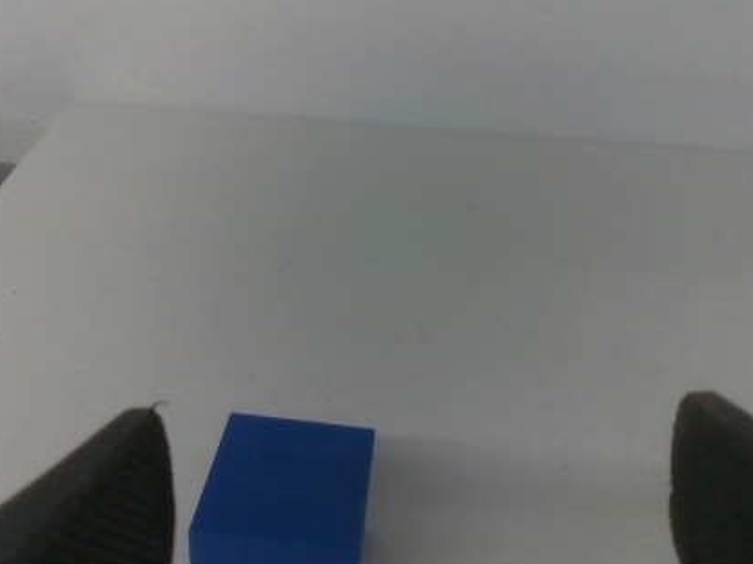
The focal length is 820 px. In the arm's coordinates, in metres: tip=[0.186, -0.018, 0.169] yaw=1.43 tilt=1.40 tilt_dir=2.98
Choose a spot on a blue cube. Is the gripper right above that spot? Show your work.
Blue cube: at (282, 495)
Going straight down, the gripper lands: below the image
Gap right in the image ≈ -0.027 m
Gap up in the image ≈ 0.092 m
Image right, in the arm's axes = (cos(yaw), sin(yaw)) = (cos(1.43), sin(1.43)) = (0.140, 0.990)
Image up, in the arm's axes = (-sin(yaw), cos(yaw)) = (-0.990, 0.140)
Move = gap right · image right + gap up · image up = -0.027 · (0.140, 0.990) + 0.092 · (-0.990, 0.140) = (-0.095, -0.014) m
New position = tip + move = (0.186, -0.018) + (-0.095, -0.014) = (0.091, -0.032) m
Length of the move = √((-0.095)² + (-0.014)²) = 0.096 m
Lined up (within 0.02 m)? 0.096 ≥ 0.02, so no
